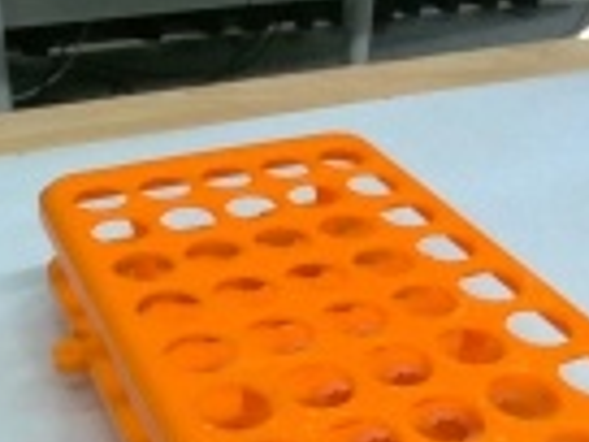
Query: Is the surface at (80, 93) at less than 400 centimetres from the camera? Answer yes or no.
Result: yes
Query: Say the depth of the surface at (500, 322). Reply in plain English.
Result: Maybe 25.9 centimetres.
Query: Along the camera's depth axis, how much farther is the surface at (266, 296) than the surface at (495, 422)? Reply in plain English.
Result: 4.6 centimetres, approximately.
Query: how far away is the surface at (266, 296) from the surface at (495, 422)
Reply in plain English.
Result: Estimated: 7.7 centimetres.
